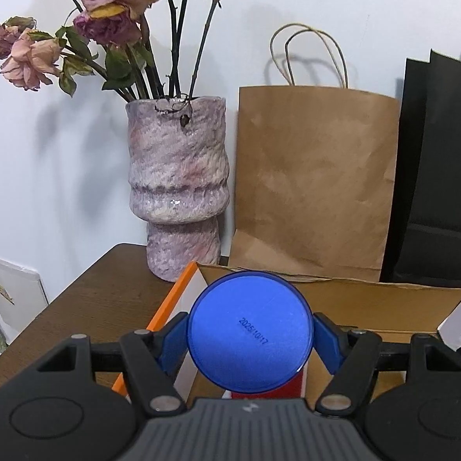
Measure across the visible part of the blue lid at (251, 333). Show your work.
Physical size ~ 6.1 cm
Opposite edges: (187, 332), (313, 334)
Size in the image = sqrt((313 - 187)**2 + (334 - 332)**2) = 126 px
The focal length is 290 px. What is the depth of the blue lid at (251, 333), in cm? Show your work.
Depth = focal length * physical size / size in the image = 290 * 6.1 / 126 = 14.0 cm
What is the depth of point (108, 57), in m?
0.257
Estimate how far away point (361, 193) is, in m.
0.322
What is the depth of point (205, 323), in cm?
13.6
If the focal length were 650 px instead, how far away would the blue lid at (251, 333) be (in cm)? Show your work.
Depth = focal length * physical size / size in the image = 650 * 6.1 / 126 = 31.5 cm
